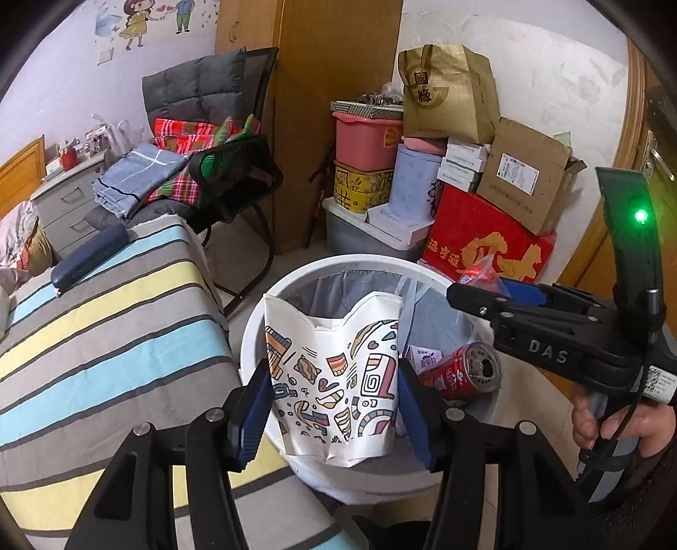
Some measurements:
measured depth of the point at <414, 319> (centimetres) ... 31.3
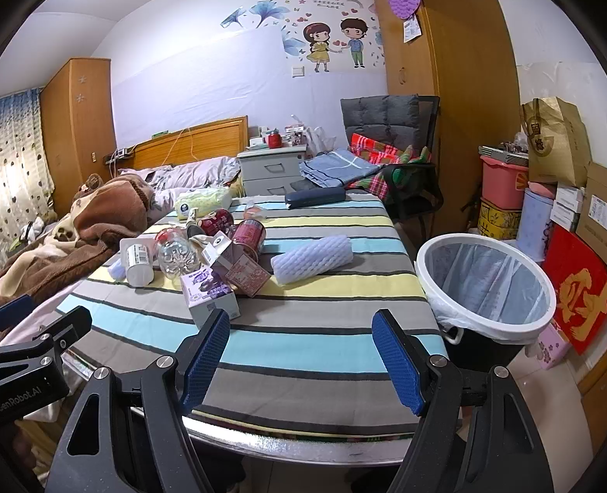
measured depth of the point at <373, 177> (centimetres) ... 76.2
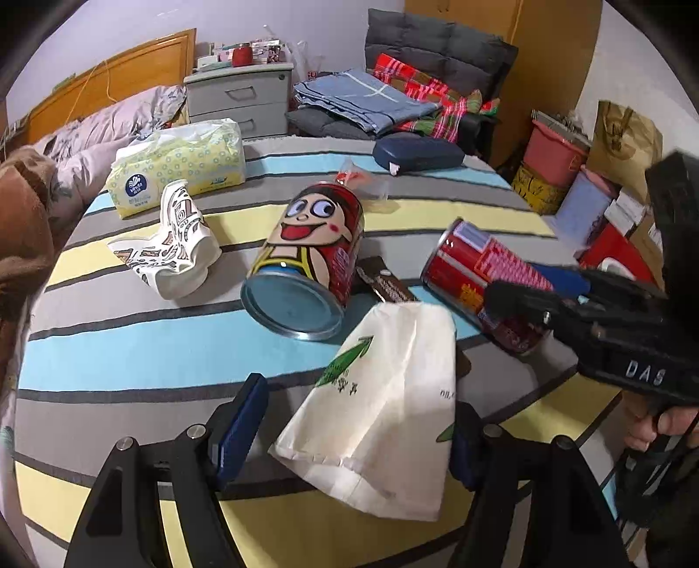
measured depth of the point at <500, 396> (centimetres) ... 13.4
